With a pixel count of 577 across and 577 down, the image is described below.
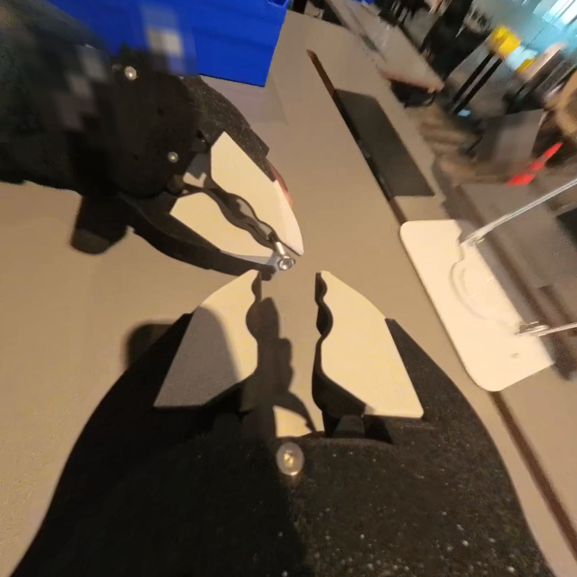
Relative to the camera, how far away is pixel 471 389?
259mm

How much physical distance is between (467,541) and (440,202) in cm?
45.3

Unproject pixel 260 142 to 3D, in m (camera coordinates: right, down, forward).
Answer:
(-0.020, -0.104, 0.172)

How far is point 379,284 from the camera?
0.919ft

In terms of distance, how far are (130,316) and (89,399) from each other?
59mm

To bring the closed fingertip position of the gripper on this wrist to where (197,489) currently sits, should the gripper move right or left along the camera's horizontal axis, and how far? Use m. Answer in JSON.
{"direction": "left", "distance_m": 0.016}

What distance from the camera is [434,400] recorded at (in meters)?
0.063

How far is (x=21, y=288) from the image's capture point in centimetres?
17.4

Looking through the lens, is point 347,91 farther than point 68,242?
Yes

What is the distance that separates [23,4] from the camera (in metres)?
0.073

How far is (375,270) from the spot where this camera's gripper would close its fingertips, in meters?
0.178

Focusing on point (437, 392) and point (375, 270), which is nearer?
point (437, 392)

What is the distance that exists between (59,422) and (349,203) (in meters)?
0.345

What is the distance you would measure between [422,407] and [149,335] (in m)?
0.189

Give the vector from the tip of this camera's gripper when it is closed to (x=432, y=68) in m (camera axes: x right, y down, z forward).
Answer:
(1.351, -2.050, 2.126)

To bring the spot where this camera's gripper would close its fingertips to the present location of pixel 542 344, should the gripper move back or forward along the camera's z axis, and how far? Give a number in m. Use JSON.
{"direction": "forward", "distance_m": 0.176}

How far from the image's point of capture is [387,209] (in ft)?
1.122

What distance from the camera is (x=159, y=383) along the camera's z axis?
6.7 cm

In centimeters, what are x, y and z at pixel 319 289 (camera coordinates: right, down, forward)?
(1.5, 0.0, 11.9)

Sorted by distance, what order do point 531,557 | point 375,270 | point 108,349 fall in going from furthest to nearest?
1. point 375,270
2. point 108,349
3. point 531,557

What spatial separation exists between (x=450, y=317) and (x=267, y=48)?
422 millimetres

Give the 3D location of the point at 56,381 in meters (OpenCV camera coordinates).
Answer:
(-0.152, 0.061, 0.158)

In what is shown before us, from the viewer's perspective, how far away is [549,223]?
1.549 m

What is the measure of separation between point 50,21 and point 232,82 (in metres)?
0.349

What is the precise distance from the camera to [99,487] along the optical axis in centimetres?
4.7

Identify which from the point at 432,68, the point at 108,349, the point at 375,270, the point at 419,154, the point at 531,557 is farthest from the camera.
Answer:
the point at 432,68

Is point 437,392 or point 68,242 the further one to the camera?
point 68,242
